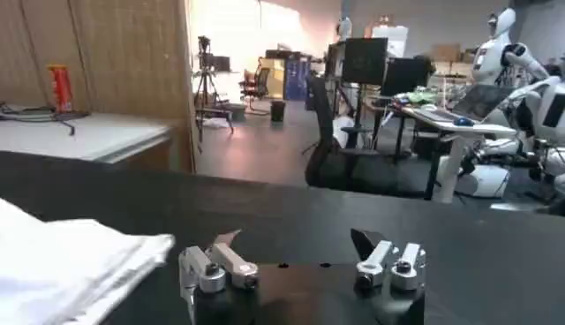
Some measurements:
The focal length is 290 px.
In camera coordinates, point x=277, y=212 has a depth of 21.8 in.
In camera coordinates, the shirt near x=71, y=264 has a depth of 13.8 in.
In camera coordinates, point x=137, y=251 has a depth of 16.0 in.
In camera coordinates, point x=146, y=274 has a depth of 15.0 in.
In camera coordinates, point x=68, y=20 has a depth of 54.3 in.
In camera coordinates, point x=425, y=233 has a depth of 20.1 in.
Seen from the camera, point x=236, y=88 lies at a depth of 255.3 in.
